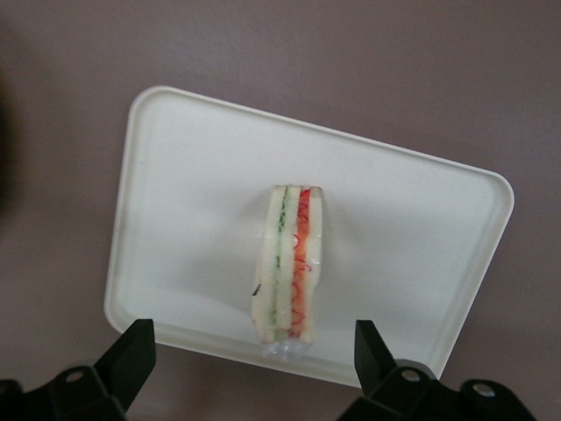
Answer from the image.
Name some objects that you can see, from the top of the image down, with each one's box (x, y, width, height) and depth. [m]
white plastic tray: [105, 87, 409, 299]; 0.348 m
wrapped sandwich: [252, 186, 70, 167]; 0.279 m

